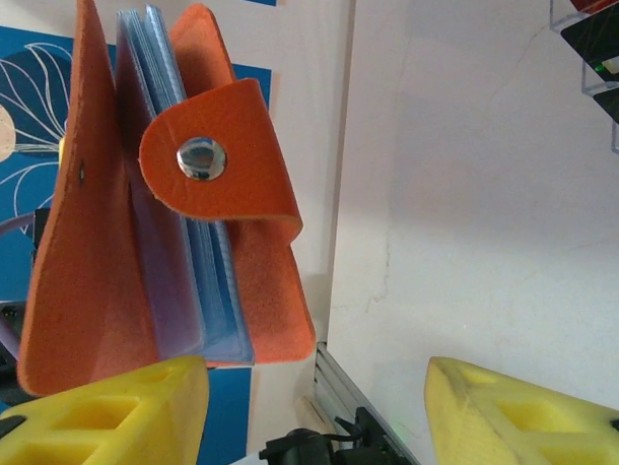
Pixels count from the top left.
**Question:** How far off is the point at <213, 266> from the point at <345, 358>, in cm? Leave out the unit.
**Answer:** 58.3

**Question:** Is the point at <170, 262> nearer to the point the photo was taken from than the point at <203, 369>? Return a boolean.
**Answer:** false

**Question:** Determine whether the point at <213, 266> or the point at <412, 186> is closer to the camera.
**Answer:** point at <213, 266>

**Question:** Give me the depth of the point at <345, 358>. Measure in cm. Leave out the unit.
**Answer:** 64.4

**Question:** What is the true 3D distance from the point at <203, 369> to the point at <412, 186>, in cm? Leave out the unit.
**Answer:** 41.3

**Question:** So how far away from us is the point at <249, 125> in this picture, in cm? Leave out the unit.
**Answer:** 8.9

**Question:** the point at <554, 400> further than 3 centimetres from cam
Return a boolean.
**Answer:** true

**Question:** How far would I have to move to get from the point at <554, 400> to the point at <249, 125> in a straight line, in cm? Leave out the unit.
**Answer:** 8.1

